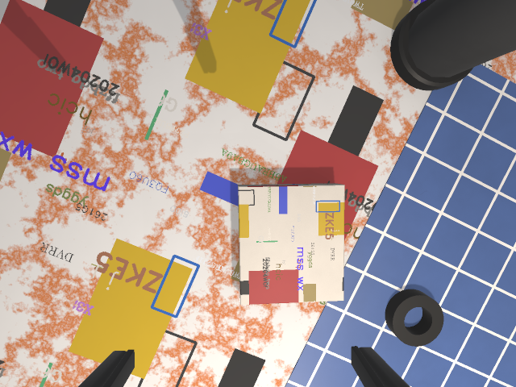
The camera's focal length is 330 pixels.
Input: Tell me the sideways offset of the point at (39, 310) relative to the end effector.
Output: left: 22.0 centimetres
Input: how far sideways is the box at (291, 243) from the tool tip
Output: right: 4.7 centimetres
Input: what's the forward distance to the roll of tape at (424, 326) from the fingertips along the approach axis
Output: 24.0 centimetres
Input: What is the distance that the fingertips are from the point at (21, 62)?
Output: 37.0 centimetres
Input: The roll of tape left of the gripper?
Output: no
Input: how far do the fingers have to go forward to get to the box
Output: 20.9 centimetres
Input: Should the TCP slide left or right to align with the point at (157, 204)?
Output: left
